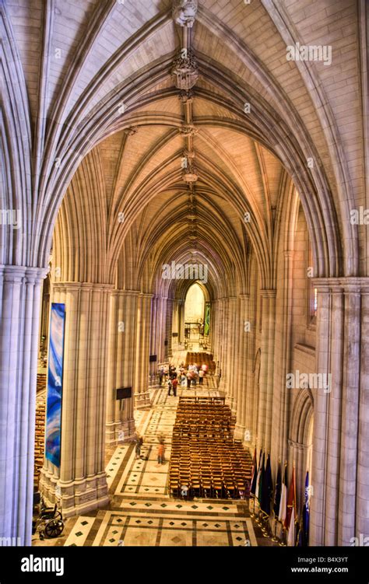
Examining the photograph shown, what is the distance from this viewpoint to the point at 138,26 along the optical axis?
28.2ft

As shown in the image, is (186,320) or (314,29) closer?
(314,29)

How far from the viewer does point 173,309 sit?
182 ft

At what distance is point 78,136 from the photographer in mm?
9414

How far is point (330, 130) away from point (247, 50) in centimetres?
256

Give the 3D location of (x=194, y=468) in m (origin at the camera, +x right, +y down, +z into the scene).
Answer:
(0.37, 6.74, 15.55)

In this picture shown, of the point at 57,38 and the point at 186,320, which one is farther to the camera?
the point at 186,320

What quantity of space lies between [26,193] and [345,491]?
8.73 meters

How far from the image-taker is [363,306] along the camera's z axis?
7914mm

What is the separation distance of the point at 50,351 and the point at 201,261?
1510 inches

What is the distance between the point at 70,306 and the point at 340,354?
8.74 meters

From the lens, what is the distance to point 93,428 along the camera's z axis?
13.8 meters

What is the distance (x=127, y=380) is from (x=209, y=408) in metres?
6.40

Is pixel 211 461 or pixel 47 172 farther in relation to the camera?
pixel 211 461

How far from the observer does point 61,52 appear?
8094 millimetres

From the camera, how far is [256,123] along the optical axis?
10.3m

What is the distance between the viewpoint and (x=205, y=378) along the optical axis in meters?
37.0

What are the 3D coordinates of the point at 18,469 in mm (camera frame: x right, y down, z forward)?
(-3319, 3545, 8141)

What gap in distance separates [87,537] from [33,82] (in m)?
11.5

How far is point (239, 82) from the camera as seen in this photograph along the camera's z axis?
32.7 feet

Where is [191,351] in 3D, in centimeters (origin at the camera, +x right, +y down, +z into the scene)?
(87, 787, 5353)

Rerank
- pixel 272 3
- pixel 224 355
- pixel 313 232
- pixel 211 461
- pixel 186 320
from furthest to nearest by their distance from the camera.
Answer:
pixel 186 320 > pixel 224 355 > pixel 211 461 > pixel 313 232 > pixel 272 3

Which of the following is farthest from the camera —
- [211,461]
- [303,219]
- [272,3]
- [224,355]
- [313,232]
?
[224,355]
